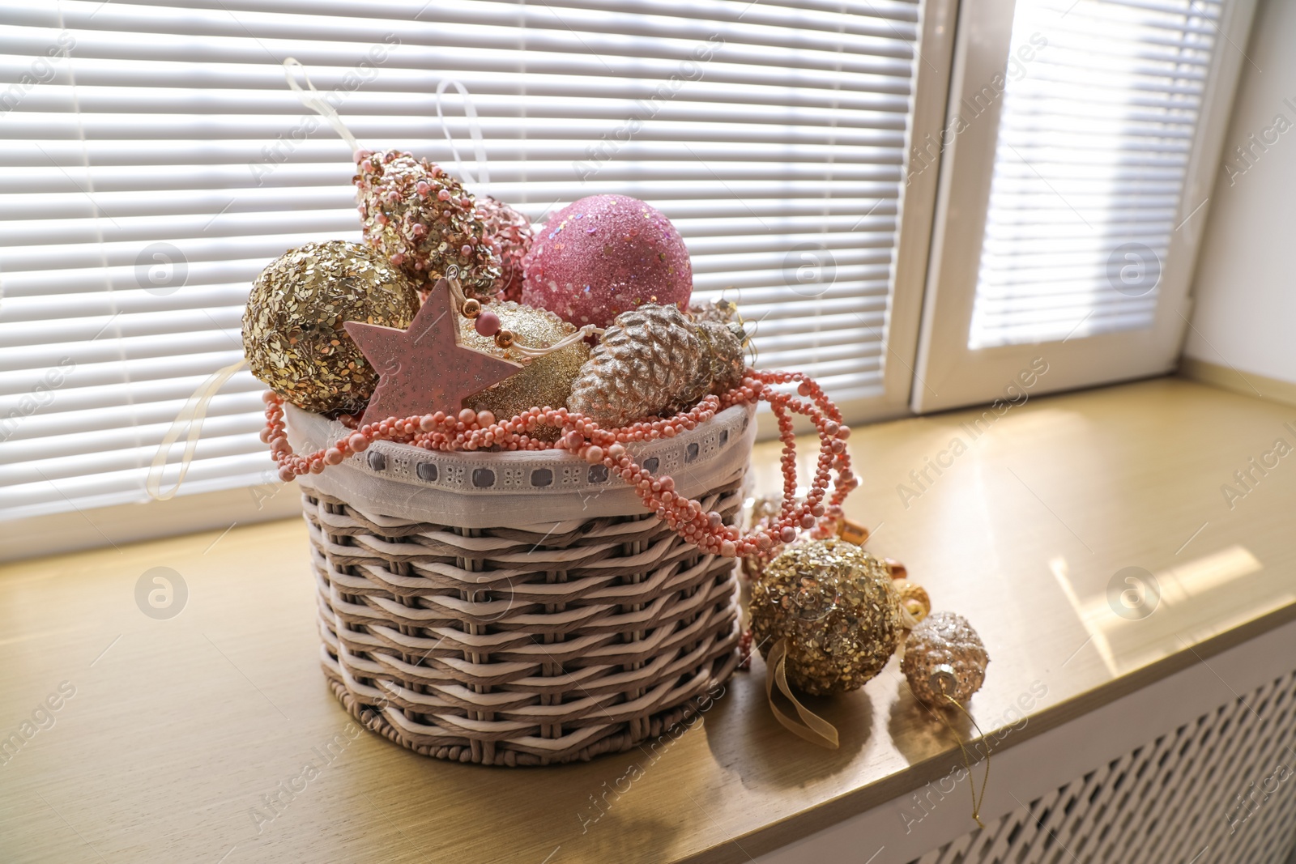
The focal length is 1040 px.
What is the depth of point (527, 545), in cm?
46.8
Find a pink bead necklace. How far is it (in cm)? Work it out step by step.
Location: (619, 457)
Endpoints: (266, 432), (852, 473)
Span in pixels = sqrt((852 - 266)**2 + (473 - 432)**2) = 587 px
Real span ~ 27.0 cm
Distance = focal length * real span / span in pixels = 1040 * 27.0 / 587 = 47.8 cm
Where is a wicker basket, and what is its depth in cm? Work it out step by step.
Location: (522, 593)
Endpoints: (319, 589), (735, 602)
Span in pixels = sqrt((735 - 319)**2 + (602 - 589)**2) = 416 px
Real span ~ 19.8 cm
Distance = focal length * real span / span in pixels = 1040 * 19.8 / 416 = 49.5 cm
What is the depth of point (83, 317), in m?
0.68
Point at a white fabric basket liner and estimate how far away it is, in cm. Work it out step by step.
Location: (515, 474)
Endpoints: (297, 478), (744, 466)
Span in pixels = sqrt((744 - 297)**2 + (478 - 466)**2) = 447 px
Real span ~ 19.9 cm
Distance = focal length * real span / span in pixels = 1040 * 19.9 / 447 = 46.3 cm
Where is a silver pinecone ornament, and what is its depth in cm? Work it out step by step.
Location: (656, 365)
Endpoints: (568, 399), (744, 337)
Span in pixels = sqrt((744 - 568)**2 + (399 - 337)**2) = 187 px
Real span ~ 8.8 cm
Distance = focal length * real span / span in pixels = 1040 * 8.8 / 187 = 48.9 cm
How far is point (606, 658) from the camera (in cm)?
50.0
